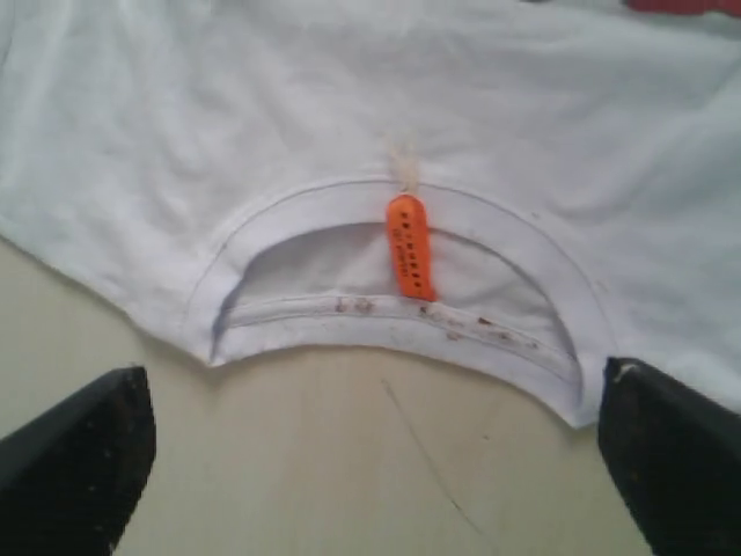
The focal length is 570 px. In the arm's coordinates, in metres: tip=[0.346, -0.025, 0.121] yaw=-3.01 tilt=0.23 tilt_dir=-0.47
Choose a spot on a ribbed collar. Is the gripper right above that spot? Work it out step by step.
Ribbed collar: pixel (394, 329)
Where the gripper would land: (430, 257)
Offset right in the picture: about -0.016 m
Offset up in the picture: about -0.036 m
Picture right, in the arm's axes = (cos(yaw), sin(yaw)) = (cos(-3.01), sin(-3.01)) = (-0.991, -0.131)
Picture up, in the arm's axes = (-sin(yaw), cos(yaw)) = (0.131, -0.991)
Move = offset right * picture right + offset up * picture up = -0.016 * (-0.991, -0.131) + (-0.036) * (0.131, -0.991) = (0.011, 0.038) m
Goal = tip + move = (0.346, -0.025) + (0.011, 0.038) = (0.357, 0.013) m
Distance to move = sqrt(0.011^2 + 0.038^2) = 0.040 m
Lined up (within 0.02 m)? 0.040 >= 0.02, so no
